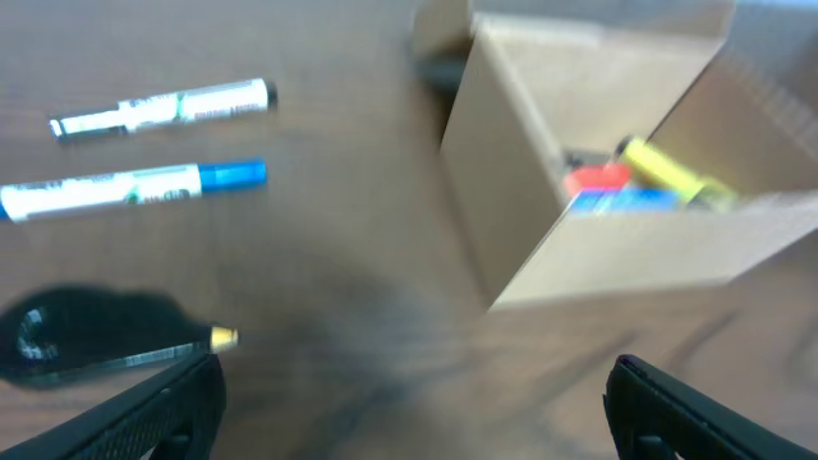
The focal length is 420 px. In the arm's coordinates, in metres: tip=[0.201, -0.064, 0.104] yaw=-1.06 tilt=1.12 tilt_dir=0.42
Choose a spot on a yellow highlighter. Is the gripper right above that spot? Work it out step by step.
Yellow highlighter: at (699, 191)
Going straight down, the gripper lands at: (359, 459)
Error right in the picture ≈ 0.219 m
Error up in the picture ≈ 0.167 m
Picture right, in the arm's axes = (cos(yaw), sin(yaw)) = (cos(-1.06), sin(-1.06)) = (0.489, -0.872)
Picture up, in the arm's axes = (-sin(yaw), cos(yaw)) = (0.872, 0.489)
Move = error right × picture right + error up × picture up = 0.219 × (0.489, -0.872) + 0.167 × (0.872, 0.489) = (0.253, -0.109) m
Target = tip + move = (0.201, -0.064) + (0.253, -0.109) = (0.454, -0.173) m
Length of the move = √(0.253² + (-0.109)²) = 0.275 m
Lined up (within 0.02 m)? 0.275 ≥ 0.02, so no
